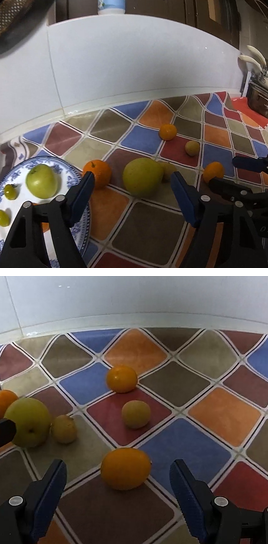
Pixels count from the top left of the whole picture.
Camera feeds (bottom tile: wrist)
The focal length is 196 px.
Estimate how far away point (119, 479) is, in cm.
13.5
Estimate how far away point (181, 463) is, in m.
0.105
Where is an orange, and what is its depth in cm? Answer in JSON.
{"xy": [125, 469], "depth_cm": 13.5}
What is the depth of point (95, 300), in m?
0.263
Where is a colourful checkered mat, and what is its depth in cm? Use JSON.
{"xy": [226, 413], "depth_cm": 19.2}
